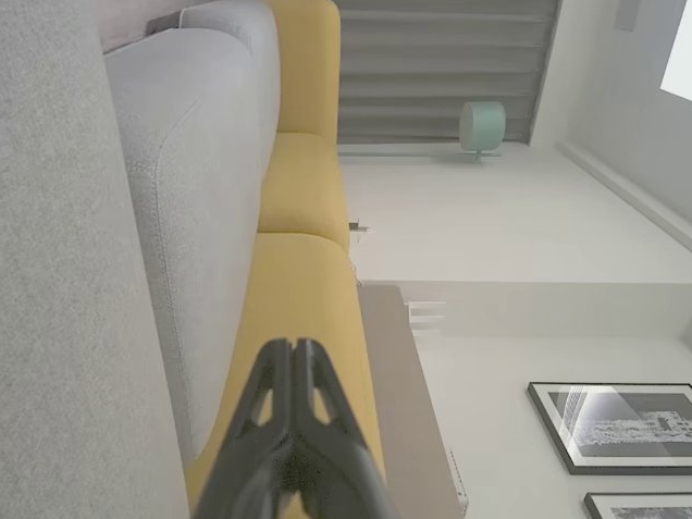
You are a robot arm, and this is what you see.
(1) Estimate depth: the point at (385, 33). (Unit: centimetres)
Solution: about 362.0 cm
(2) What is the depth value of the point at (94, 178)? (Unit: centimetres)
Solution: about 31.1 cm
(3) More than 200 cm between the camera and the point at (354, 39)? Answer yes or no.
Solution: yes
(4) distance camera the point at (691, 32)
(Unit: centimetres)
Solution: about 289.3 cm
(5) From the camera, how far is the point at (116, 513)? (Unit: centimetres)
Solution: about 31.3 cm
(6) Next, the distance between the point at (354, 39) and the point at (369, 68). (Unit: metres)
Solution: about 0.207 m
